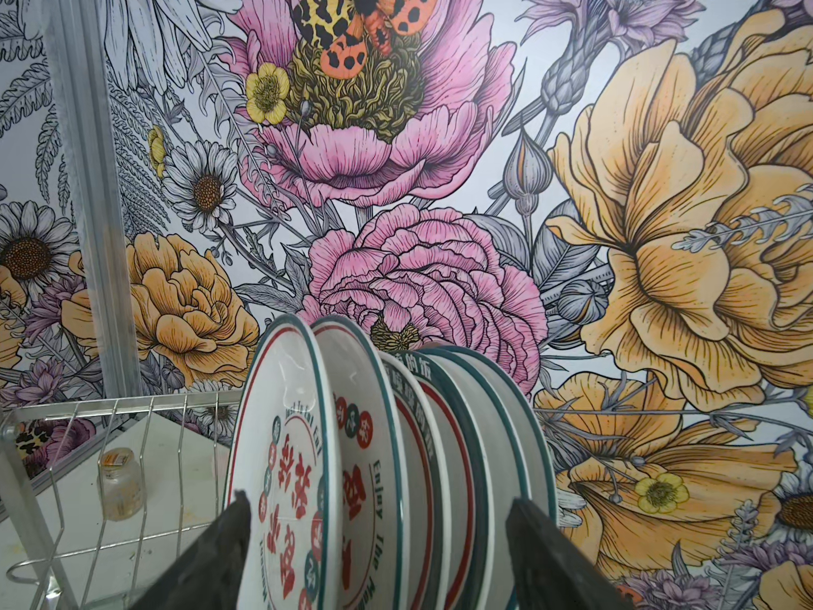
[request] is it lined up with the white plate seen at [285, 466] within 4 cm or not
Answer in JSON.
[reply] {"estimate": false}
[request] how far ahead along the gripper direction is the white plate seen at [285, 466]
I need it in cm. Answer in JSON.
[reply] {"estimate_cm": 7.1}
